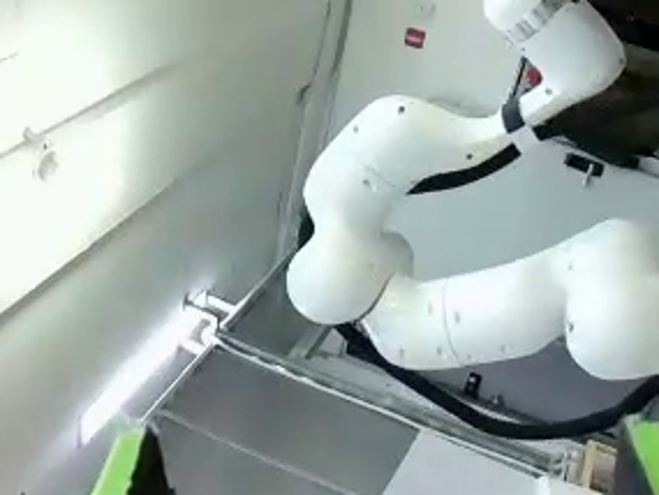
Q: What is the true 3D distance from the spot at pixel (606, 327) to the spot at pixel (193, 255), in metres? Tell me briefly.
A: Straight line: 2.76 m.
Q: What is the true 3D distance from the spot at pixel (276, 301) to the spot at pixel (620, 116), in metres? Tell me briefly.
A: Straight line: 1.90 m.
Q: What is the true 3D distance from the spot at pixel (58, 75) to the spot at pixel (253, 473), in metres? Tell me briefly.
A: Straight line: 1.88 m.
